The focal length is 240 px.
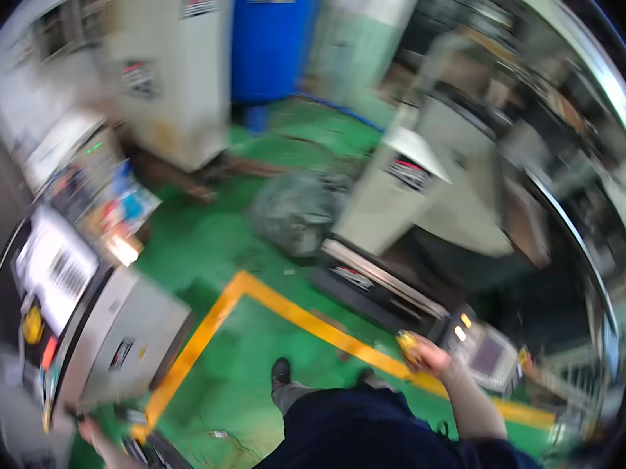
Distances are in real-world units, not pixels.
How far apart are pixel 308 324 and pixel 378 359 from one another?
1.698 feet

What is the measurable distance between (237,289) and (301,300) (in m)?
0.44

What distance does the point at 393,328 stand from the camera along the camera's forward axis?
1.40 m

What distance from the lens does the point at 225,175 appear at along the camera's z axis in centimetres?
171.7

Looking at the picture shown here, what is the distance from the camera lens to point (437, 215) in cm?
76.3

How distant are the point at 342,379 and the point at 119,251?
1.43 metres

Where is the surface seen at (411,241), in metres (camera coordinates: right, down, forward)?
(0.419, 0.029, 0.971)

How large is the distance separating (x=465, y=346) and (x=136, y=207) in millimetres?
1190

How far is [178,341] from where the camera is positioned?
1.15 metres

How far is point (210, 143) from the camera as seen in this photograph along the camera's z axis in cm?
127.1

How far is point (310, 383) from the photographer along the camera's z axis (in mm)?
1286

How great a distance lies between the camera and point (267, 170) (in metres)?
1.60

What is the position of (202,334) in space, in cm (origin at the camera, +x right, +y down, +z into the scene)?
(-69.3, 62.6, 130.8)

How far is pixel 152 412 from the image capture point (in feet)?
3.25

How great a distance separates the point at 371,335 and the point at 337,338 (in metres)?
0.23

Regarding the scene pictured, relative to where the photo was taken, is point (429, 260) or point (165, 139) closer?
point (429, 260)

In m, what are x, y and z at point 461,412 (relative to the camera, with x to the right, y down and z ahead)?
(0.313, 0.371, 0.326)

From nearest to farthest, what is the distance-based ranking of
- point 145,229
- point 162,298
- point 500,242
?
point 500,242
point 162,298
point 145,229

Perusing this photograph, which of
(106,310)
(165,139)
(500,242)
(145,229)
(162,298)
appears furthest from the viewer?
(145,229)

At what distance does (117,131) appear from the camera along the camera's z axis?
1.12 metres

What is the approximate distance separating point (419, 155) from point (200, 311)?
4.679 feet

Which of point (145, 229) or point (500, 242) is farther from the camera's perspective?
point (145, 229)

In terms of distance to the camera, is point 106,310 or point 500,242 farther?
point 500,242
